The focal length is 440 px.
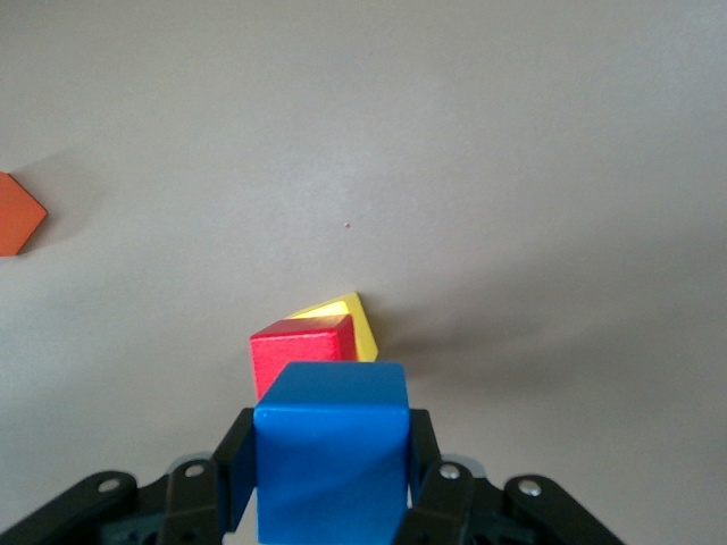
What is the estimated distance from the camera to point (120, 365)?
0.355 meters

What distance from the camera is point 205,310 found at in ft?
1.119

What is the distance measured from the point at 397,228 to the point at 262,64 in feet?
0.509

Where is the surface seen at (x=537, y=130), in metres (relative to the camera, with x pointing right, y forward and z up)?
(0.116, 0.296, 0.098)

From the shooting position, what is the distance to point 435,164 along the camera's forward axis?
308 millimetres

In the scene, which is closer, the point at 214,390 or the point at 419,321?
the point at 419,321

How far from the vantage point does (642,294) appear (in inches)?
11.64

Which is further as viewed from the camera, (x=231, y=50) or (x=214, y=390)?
(x=214, y=390)

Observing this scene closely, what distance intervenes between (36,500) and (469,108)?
1.567 ft

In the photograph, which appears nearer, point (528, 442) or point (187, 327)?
point (528, 442)

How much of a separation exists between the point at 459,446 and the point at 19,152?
1.364 ft

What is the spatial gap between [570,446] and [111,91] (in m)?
0.433

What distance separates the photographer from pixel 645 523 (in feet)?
1.009

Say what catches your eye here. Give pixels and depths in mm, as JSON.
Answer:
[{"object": "blue block", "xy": [331, 438], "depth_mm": 138}]

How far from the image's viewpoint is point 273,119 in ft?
1.053

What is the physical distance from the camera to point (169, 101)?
13.02 inches

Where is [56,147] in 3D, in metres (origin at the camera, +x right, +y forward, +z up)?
(-0.247, 0.347, 0.102)

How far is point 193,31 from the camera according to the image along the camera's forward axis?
1.062ft
